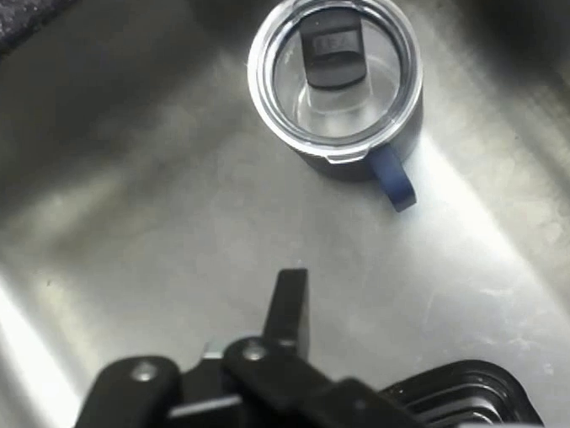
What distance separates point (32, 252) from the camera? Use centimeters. 46.0 cm
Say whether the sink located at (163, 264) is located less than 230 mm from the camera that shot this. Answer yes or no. no
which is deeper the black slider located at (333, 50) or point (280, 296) the black slider located at (333, 50)
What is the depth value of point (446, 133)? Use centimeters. 40.7 cm
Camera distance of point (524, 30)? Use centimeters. 34.9 cm
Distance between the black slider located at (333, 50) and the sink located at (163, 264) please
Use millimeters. 190 mm
